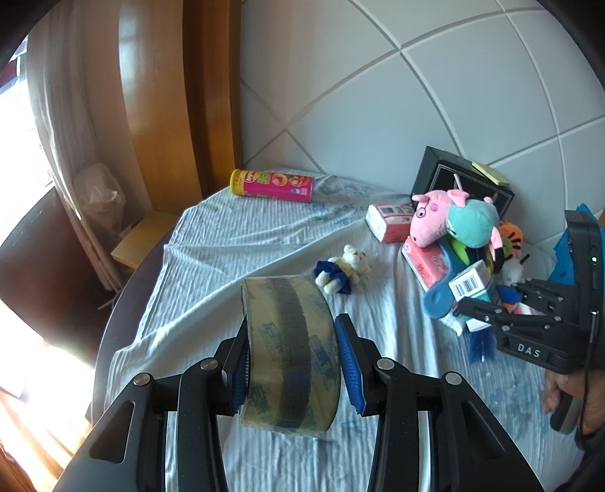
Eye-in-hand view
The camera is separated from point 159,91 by 0.466 m.
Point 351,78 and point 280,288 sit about 0.636 m from each other.
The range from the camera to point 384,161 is 0.630 m.
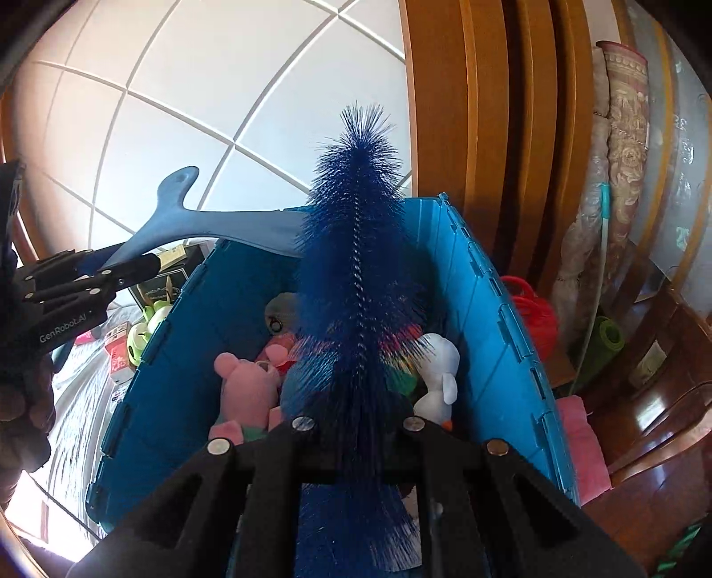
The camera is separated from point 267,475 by 0.052 m.
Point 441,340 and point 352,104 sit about 0.562 m from each other.
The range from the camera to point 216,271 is 0.388 m.
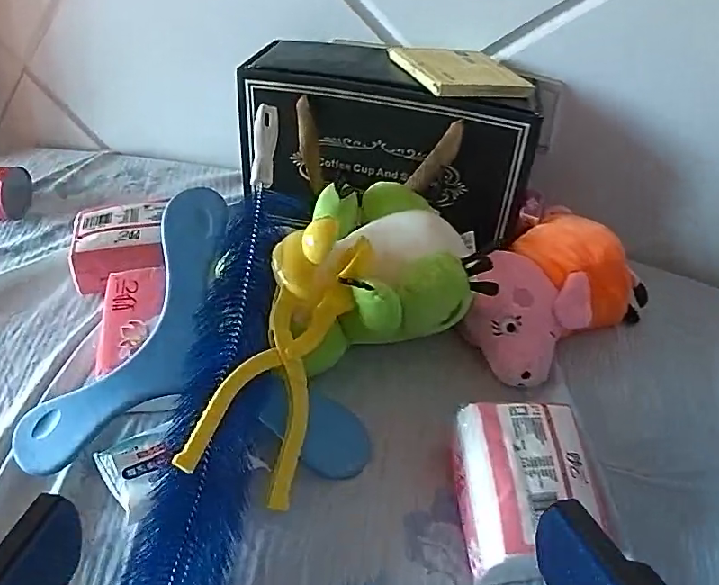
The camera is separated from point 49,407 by 0.339 m.
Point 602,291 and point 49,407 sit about 0.463 m from each other.
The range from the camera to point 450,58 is 0.495 m.
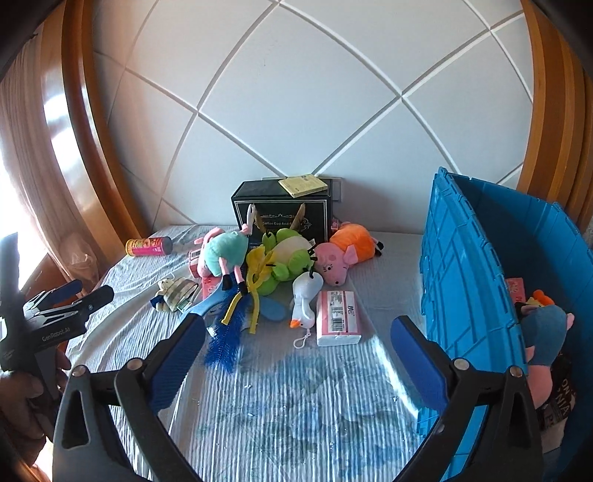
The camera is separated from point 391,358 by 0.403 m.
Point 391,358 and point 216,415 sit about 0.378 m from each other.
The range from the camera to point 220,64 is 0.463 m.
